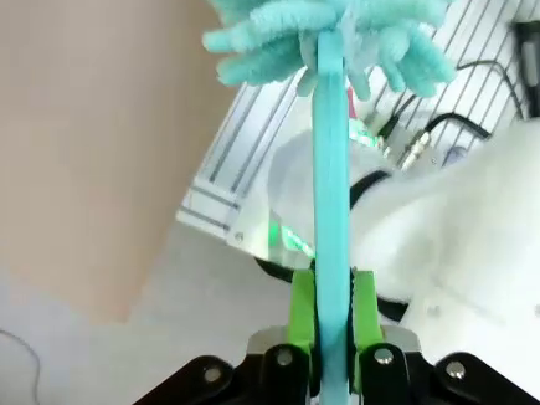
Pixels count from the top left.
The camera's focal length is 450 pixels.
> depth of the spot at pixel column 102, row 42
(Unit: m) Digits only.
0.345
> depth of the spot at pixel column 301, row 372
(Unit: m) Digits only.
0.102
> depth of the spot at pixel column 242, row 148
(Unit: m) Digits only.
0.552
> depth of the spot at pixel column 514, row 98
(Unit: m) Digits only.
0.638
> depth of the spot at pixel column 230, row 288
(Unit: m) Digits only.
1.320
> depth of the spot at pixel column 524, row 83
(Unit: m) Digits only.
0.626
